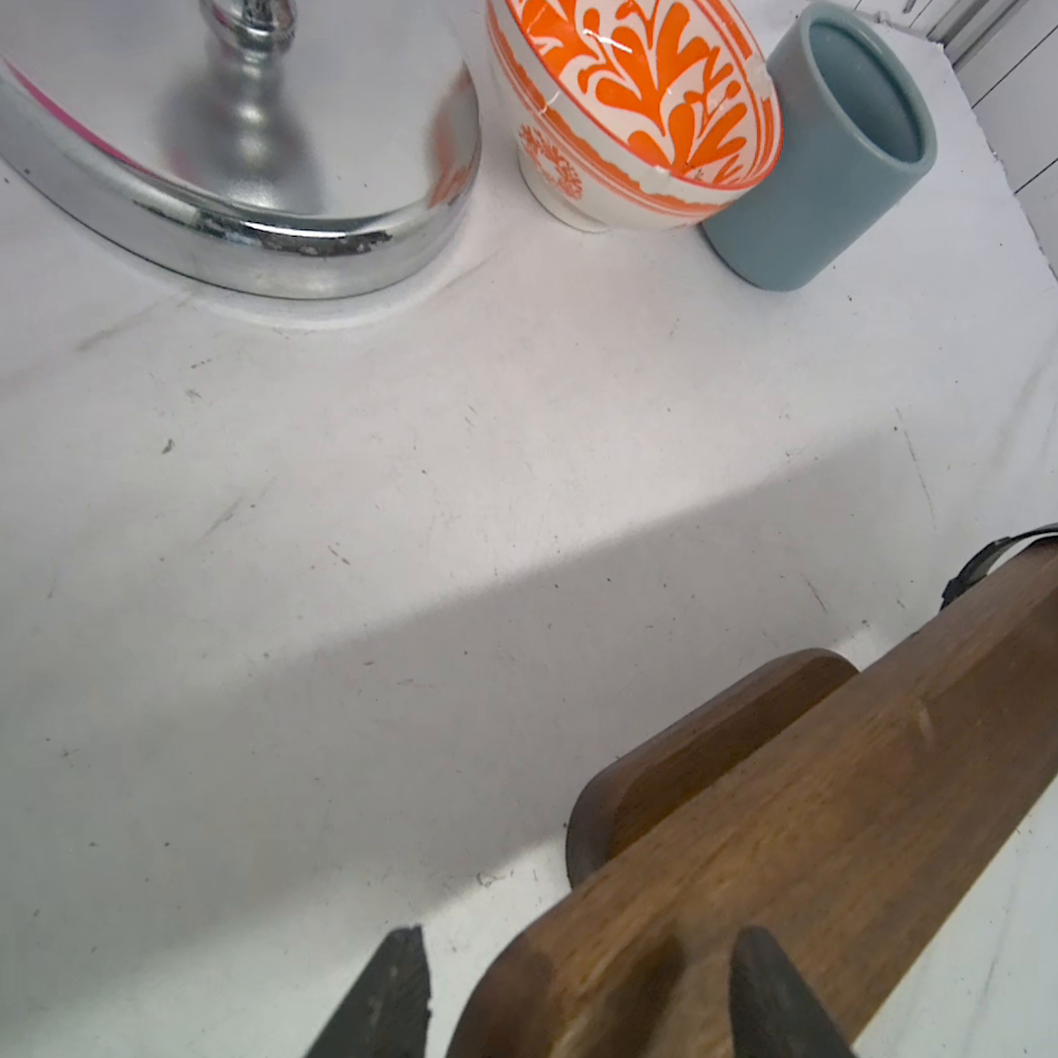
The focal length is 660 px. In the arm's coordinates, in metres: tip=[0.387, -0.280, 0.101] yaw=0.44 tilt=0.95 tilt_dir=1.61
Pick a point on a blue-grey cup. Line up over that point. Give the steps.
Blue-grey cup: pixel (805, 226)
Going straight down, the gripper lands at: (566, 957)
Gap right in the picture ~ 0.136 m
Gap up in the picture ~ 0.241 m
Picture right, in the arm's axes = (cos(yaw), sin(yaw)) = (cos(0.44), sin(0.44)) = (0.905, 0.426)
Picture up, in the arm's axes = (-sin(yaw), cos(yaw)) = (-0.426, 0.905)
Move = gap right * picture right + gap up * picture up = 0.136 * (0.905, 0.426) + 0.241 * (-0.426, 0.905) = (0.020, 0.276) m
Target = tip + move = (0.387, -0.280) + (0.020, 0.276) = (0.407, -0.004) m
Distance to move = sqrt(0.020**2 + 0.276**2) = 0.277 m
Already lined up (within 0.02 m)? 0.277 >= 0.02, so no
